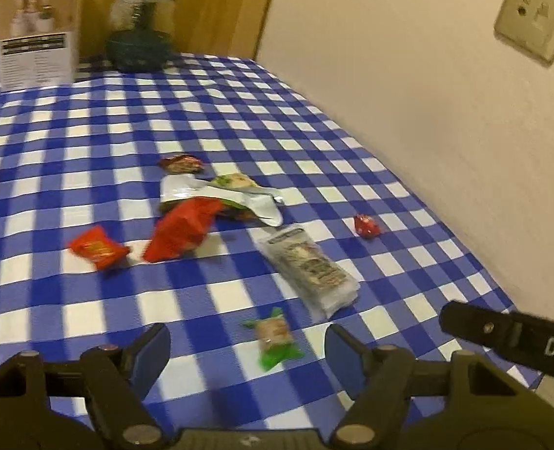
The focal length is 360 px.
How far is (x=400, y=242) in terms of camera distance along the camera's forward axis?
38.4 centimetres

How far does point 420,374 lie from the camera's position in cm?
8.4

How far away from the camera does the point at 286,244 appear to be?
0.303 m

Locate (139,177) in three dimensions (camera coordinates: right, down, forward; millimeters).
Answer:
(-141, -50, 355)

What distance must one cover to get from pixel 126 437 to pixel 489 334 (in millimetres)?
156

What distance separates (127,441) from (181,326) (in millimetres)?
192

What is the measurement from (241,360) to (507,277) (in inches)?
13.07

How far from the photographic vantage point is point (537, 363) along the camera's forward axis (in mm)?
112

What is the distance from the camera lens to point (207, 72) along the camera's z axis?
2.141 feet

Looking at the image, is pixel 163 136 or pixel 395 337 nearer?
pixel 395 337

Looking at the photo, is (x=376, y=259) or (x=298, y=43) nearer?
(x=376, y=259)

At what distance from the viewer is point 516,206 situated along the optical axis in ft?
1.159

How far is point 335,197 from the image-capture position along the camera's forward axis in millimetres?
419

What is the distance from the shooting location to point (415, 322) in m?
0.298

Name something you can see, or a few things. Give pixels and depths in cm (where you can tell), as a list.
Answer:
- clear cracker pack (311, 264)
- small green candy (273, 336): 23.7 cm

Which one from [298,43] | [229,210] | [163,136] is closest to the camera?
[229,210]

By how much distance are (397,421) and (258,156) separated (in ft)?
1.330

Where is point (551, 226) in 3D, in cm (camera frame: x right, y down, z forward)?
(30.3, -0.3, 31.6)
